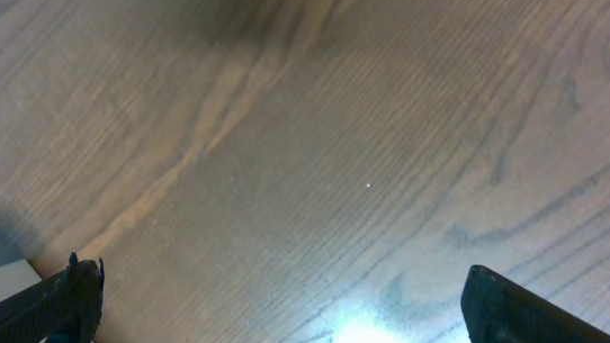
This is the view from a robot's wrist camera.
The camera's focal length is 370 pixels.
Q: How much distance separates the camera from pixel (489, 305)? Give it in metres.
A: 0.088
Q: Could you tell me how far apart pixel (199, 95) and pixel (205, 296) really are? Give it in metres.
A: 0.175
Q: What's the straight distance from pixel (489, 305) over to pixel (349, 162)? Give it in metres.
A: 0.213
